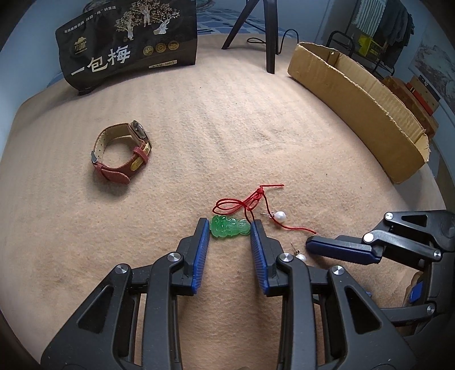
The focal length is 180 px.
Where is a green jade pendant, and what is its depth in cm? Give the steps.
Position in the image: (229, 227)
Edge pixels: (229, 237), (230, 216)
Apparent span = √((230 - 229)² + (237 - 216)²) = 21 px
Real span ≈ 1.5 cm
Distance from the camera = focal length × real span / apparent span = 180 × 1.5 / 21 = 12.9 cm
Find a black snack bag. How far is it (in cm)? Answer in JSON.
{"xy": [128, 45], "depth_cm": 17.2}
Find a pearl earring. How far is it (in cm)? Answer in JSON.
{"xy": [279, 215], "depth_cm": 12.5}
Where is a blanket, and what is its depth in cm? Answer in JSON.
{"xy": [227, 119], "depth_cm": 17.6}
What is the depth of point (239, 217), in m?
0.13
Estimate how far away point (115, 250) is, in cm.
10.4
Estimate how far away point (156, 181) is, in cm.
13.5
